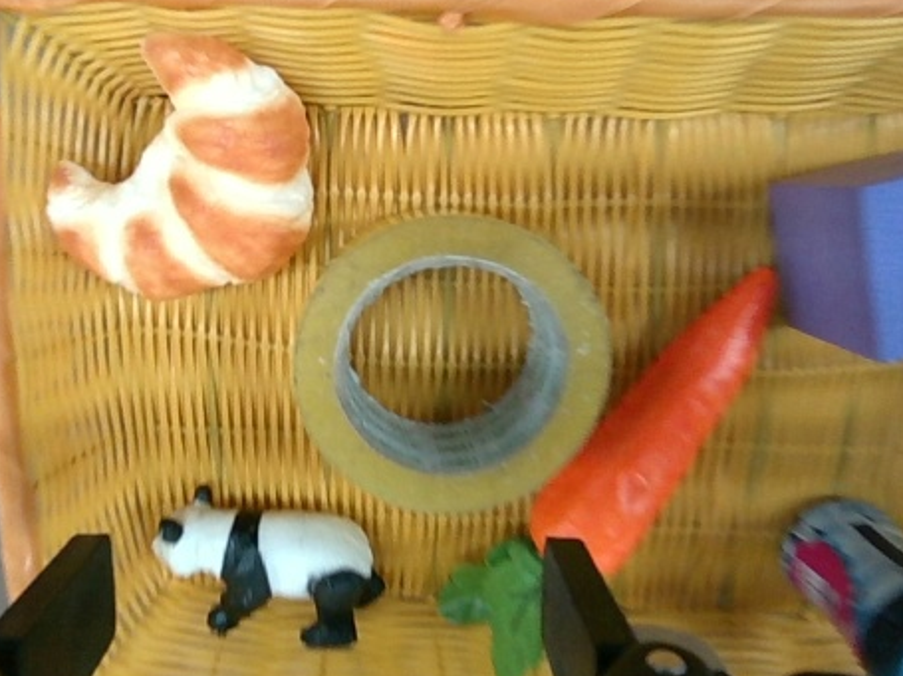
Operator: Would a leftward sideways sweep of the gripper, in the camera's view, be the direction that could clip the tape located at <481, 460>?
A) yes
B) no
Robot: B
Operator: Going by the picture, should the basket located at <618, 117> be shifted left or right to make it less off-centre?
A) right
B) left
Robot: B
